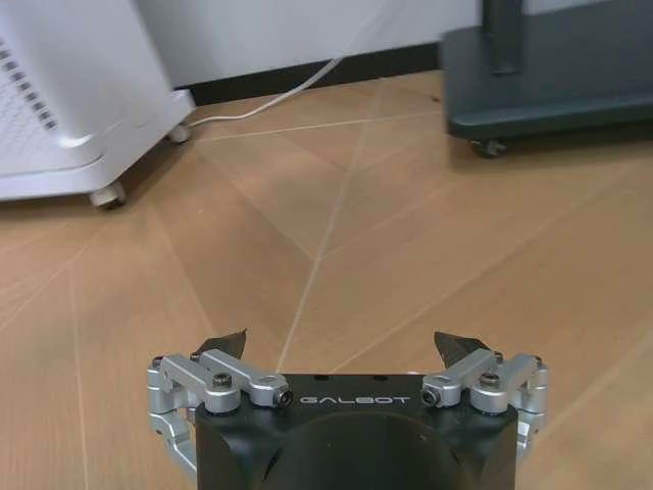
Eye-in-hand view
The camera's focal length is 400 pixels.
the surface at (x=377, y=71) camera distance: 915 mm.
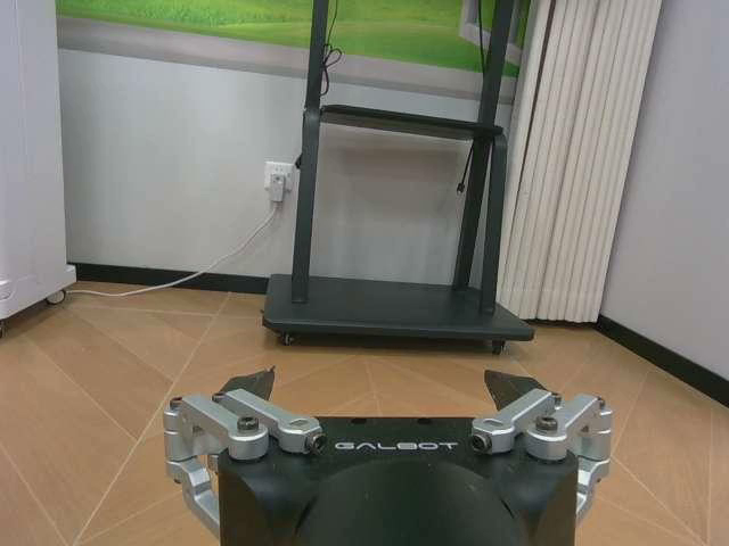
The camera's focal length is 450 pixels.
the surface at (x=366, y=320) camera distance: 1090 mm.
